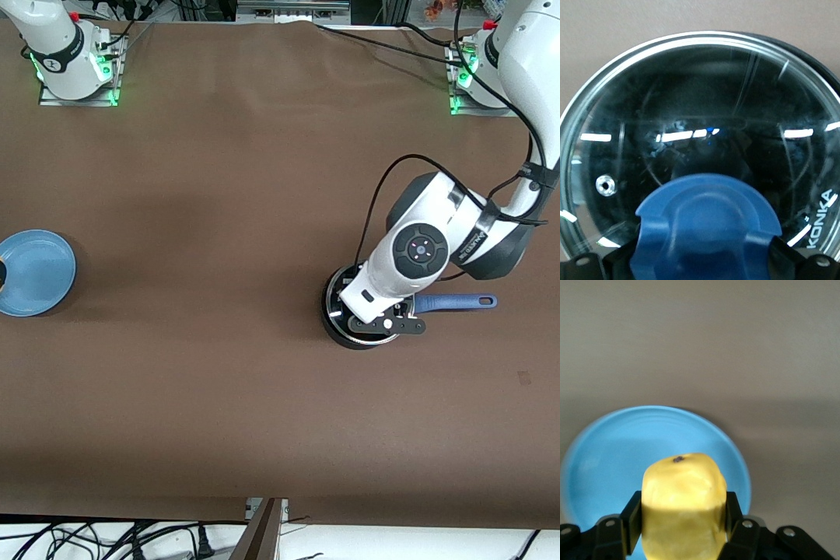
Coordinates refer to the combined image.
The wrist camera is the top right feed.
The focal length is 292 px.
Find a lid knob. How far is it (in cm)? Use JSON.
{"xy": [707, 232], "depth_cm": 12.6}
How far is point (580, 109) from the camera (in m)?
0.153
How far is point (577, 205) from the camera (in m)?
0.161
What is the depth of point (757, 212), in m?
0.131
